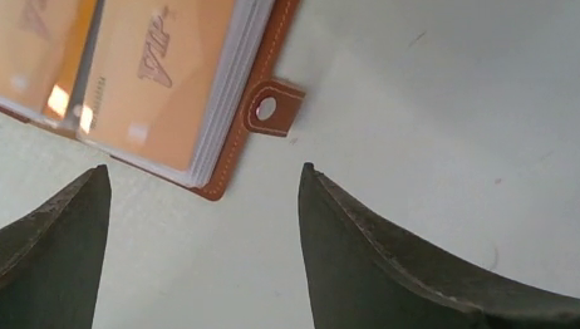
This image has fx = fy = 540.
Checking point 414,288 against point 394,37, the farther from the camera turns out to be point 394,37.
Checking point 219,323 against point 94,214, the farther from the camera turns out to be point 219,323.
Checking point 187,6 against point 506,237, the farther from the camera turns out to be point 506,237.
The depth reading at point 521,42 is 22.5 centimetres.
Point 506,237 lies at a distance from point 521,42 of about 8.4 centimetres.
